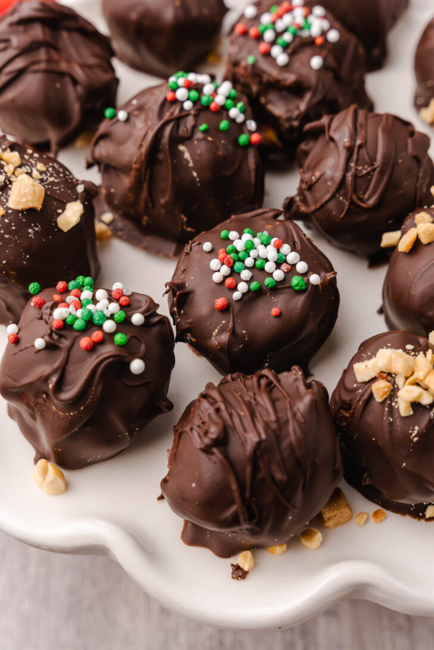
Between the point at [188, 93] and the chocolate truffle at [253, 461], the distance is 9.2 centimeters.
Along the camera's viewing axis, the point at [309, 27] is 23.1 centimeters out.
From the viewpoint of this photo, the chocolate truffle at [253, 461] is 17.3 centimeters away.
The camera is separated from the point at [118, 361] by 18.6 centimeters.
